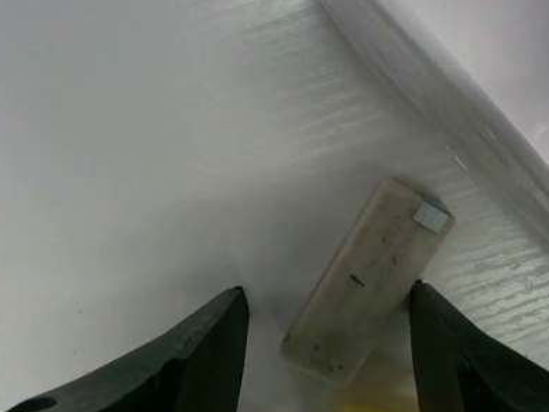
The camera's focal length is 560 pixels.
[INFO] distance from camera to the spot at pixel (477, 350): 3.7 inches
[INFO] sensor-to-white eraser seen at (366, 277) distance: 5.5 inches
[INFO] the spot at pixel (98, 275) distance from lens: 6.2 inches
[INFO] lens-to-spot at pixel (78, 47) distance: 5.7 inches
[INFO] the spot at pixel (109, 409) depth (from camera): 2.9 inches
[INFO] viewer distance to the spot at pixel (7, 329): 6.4 inches
[INFO] camera-to-spot at pixel (124, 318) distance: 6.2 inches
[INFO] dist the spot at pixel (78, 47) to the white eraser seen at (366, 277): 3.6 inches
